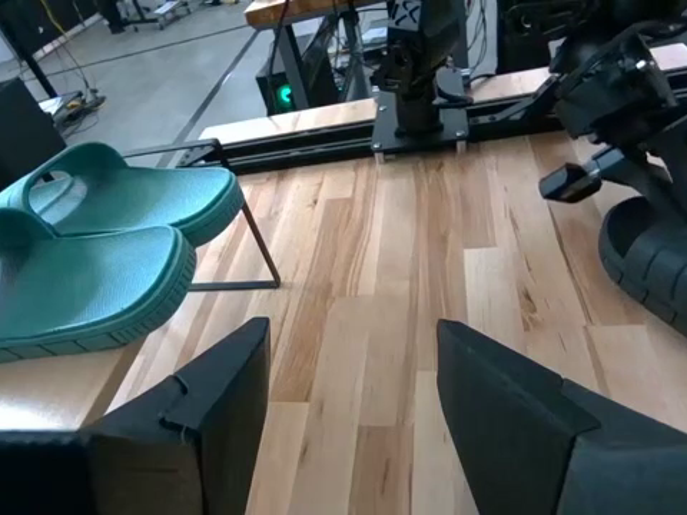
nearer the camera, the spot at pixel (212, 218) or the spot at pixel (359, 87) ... the spot at pixel (212, 218)
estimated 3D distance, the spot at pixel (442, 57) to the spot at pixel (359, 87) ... 2033 mm
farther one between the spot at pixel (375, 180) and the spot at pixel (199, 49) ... the spot at pixel (199, 49)
